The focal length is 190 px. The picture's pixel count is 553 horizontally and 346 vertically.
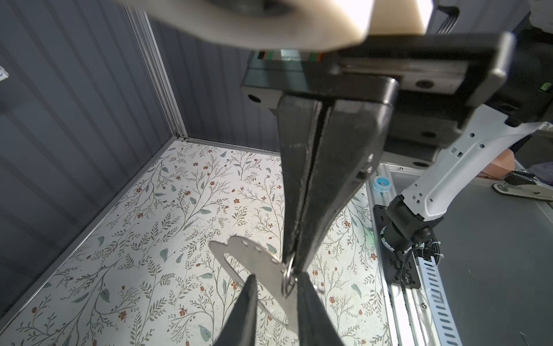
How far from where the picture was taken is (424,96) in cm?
8.0

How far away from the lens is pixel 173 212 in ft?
1.746

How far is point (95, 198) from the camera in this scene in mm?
525

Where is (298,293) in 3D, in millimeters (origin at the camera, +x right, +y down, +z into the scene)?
(10, 50, 86)

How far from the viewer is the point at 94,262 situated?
0.437 metres

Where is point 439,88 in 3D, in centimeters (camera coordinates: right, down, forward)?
(6.1, -3.0, 7.3)

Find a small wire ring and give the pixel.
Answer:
[288,277]

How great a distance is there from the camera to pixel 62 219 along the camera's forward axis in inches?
18.08

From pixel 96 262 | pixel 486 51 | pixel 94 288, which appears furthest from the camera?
pixel 96 262

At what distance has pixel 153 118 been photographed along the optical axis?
68.1 cm

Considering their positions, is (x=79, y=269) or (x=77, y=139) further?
(x=77, y=139)

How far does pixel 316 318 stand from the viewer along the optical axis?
0.219 feet

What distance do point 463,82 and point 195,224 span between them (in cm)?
54.5

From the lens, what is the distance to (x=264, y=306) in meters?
0.392

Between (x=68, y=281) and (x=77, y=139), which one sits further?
(x=77, y=139)

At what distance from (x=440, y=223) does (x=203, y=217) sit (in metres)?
0.647

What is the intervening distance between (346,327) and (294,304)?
366 millimetres

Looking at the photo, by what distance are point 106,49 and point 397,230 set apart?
0.827m
